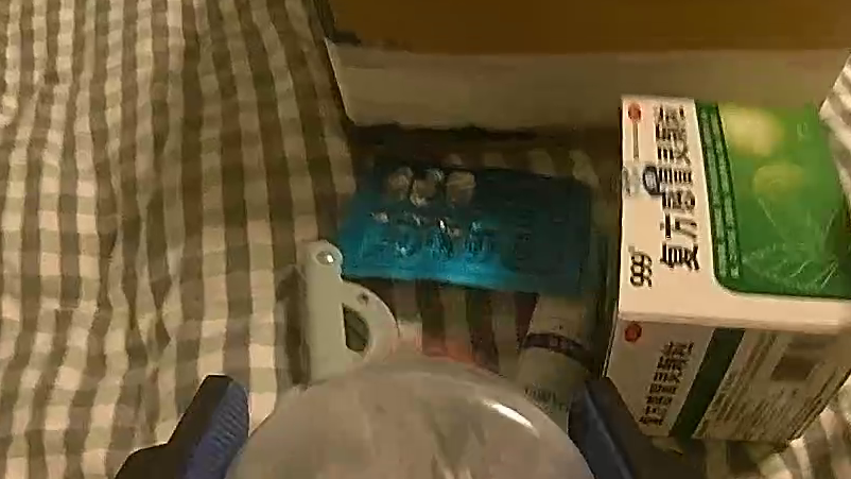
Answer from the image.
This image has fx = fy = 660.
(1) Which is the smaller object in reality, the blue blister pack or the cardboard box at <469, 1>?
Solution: blue blister pack
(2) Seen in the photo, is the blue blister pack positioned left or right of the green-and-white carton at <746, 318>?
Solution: left
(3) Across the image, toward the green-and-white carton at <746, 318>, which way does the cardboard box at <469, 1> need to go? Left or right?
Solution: right
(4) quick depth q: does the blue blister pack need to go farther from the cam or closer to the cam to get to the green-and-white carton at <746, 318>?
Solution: closer
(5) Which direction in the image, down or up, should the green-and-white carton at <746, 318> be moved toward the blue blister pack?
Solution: up
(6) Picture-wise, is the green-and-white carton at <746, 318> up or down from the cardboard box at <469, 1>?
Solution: down
